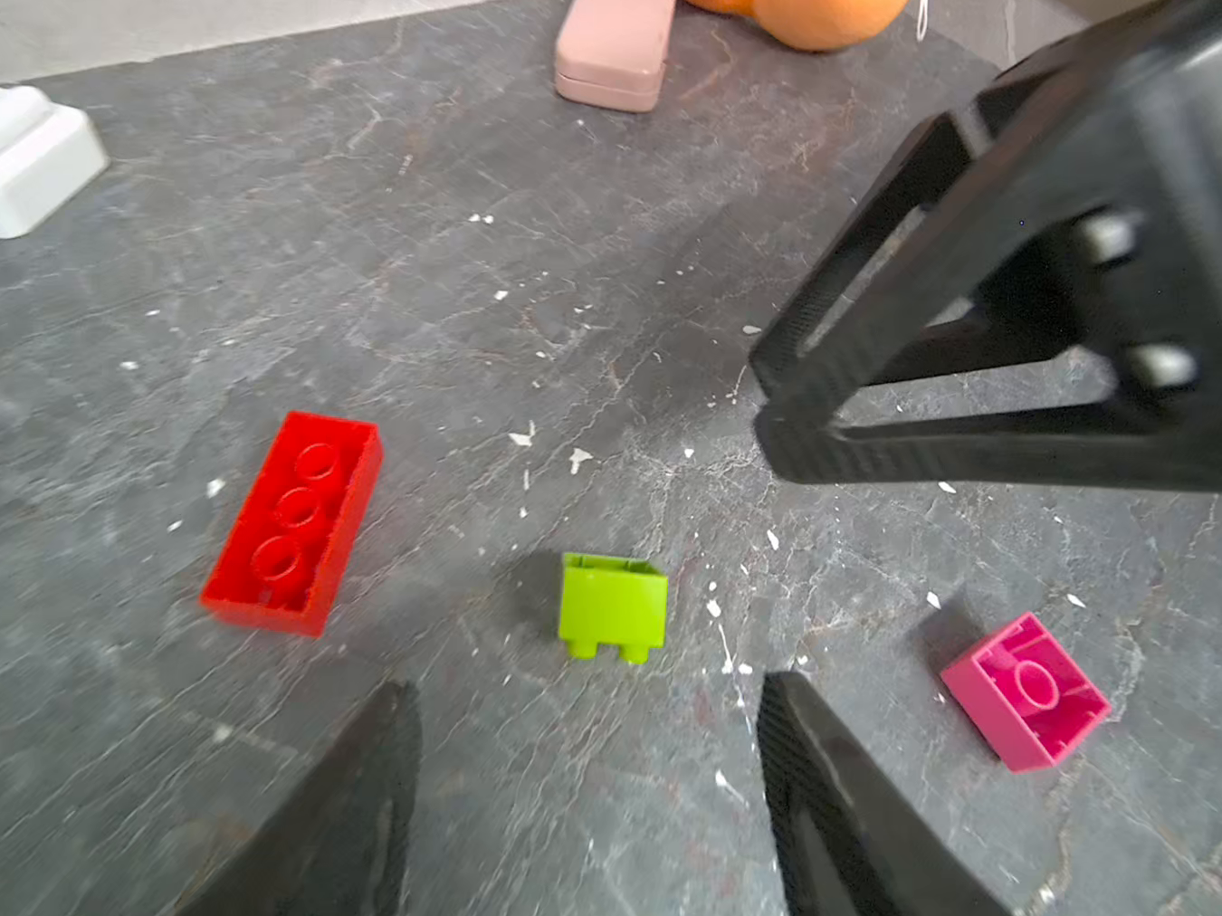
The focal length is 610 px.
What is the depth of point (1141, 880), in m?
0.18
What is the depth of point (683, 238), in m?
0.33
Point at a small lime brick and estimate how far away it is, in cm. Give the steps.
Position in the image: (613, 605)
Opposite edges: (561, 605), (667, 614)
Size in the image = sqrt((667 - 561)^2 + (614 - 605)^2) = 106 px
True size ≈ 3.3 cm
Depth = focal length * true size / size in the image = 610 * 3.3 / 106 = 19.0 cm
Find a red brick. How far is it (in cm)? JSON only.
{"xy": [292, 526], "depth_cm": 19.4}
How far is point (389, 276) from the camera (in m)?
0.29
